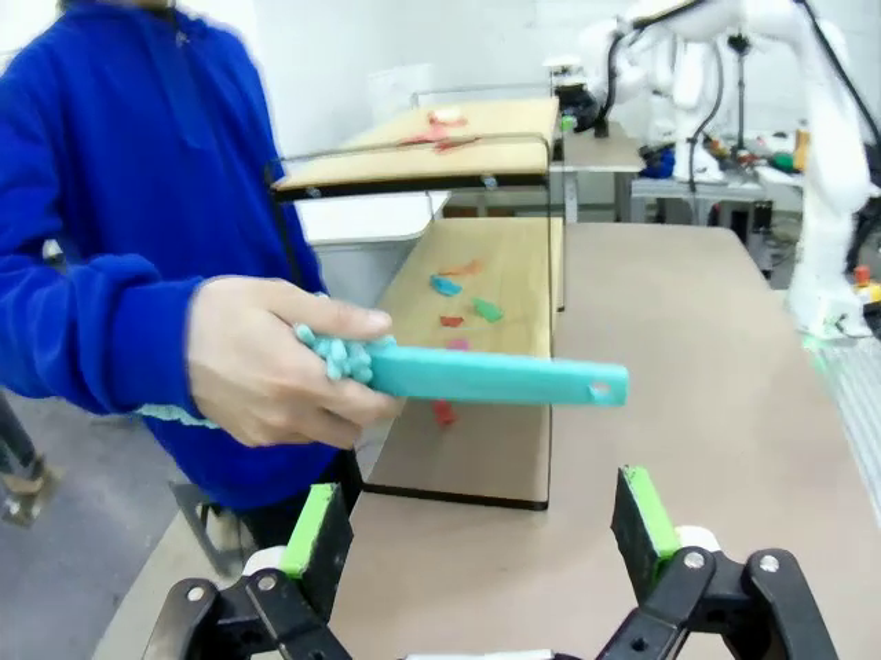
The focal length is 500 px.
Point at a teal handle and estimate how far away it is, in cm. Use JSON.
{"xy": [405, 371], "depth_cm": 26.3}
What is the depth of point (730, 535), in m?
0.419
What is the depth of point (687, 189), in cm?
185.2
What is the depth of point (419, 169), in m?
0.328
